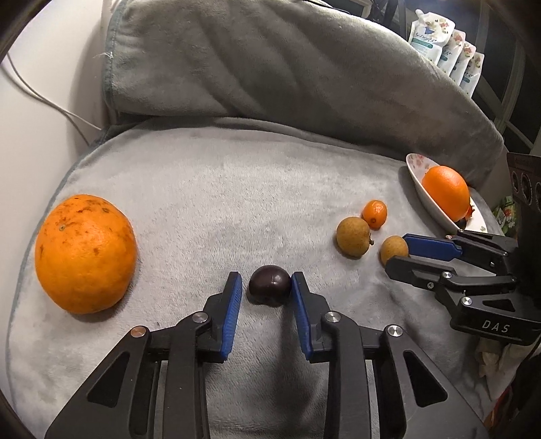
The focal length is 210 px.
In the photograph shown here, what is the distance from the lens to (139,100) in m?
0.17

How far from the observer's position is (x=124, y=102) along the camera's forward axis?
164 millimetres

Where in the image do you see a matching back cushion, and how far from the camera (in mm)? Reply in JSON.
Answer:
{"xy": [271, 60], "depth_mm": 181}

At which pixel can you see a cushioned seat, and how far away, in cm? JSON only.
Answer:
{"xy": [210, 189], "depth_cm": 16.8}

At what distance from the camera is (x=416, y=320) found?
117 mm

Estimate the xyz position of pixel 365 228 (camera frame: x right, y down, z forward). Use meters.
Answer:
(0.072, 0.003, 0.141)

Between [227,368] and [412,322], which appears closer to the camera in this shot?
[227,368]

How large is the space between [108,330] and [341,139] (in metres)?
0.34

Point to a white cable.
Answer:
(41, 98)

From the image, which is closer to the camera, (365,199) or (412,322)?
(412,322)

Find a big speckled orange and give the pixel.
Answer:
(85, 253)

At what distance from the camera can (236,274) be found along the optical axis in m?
0.11

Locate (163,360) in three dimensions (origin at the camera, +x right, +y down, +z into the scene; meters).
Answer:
(-0.042, 0.055, 0.063)

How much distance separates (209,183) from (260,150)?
7.8cm

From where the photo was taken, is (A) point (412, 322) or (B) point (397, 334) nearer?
(B) point (397, 334)

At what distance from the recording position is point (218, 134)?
0.23 m

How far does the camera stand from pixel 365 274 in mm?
141

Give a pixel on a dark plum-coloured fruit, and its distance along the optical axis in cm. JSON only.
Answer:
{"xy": [269, 285], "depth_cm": 11.0}

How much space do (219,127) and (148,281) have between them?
0.21 metres

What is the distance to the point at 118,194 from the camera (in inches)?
5.78

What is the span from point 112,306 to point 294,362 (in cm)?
11.1

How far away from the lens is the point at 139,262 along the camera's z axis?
11.7 cm
